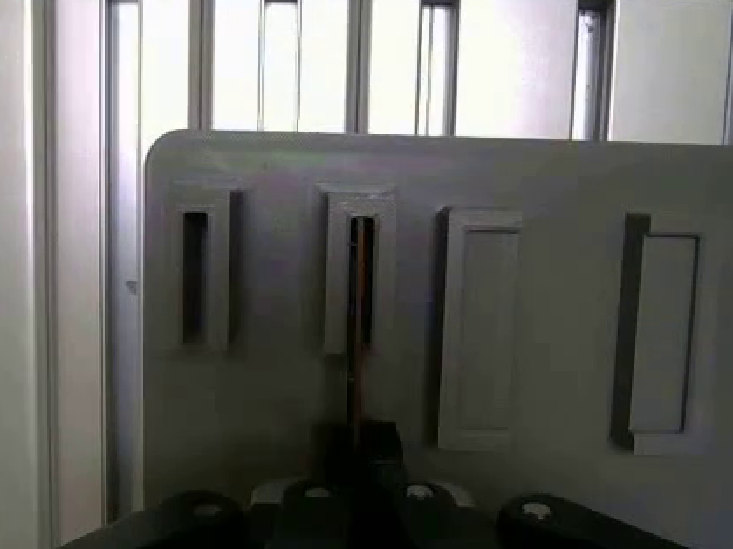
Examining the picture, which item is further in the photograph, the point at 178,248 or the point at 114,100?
the point at 114,100

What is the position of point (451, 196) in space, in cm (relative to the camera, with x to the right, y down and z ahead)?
(2.0, -1.9, 16.9)

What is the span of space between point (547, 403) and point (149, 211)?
10.9 cm

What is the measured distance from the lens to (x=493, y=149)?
0.170 m

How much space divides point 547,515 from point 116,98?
136 millimetres

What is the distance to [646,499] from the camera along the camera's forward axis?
18.4 centimetres

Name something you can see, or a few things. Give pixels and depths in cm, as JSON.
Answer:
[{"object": "raised rectangular block", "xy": [334, 279], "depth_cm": 15.4}]

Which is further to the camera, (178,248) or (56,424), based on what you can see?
(56,424)

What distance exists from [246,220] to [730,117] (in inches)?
4.97

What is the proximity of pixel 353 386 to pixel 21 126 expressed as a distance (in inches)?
4.15

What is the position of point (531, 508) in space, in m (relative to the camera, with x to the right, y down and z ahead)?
(0.027, 0.039, 0.118)

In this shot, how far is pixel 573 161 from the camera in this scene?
0.564 feet

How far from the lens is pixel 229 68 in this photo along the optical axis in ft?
0.557

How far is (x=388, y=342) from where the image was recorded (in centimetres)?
15.5

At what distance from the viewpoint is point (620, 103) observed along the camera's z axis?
180mm

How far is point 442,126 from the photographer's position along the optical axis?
0.176 meters

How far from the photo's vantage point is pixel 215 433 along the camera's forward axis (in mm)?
171

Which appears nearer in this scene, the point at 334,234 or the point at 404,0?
the point at 334,234
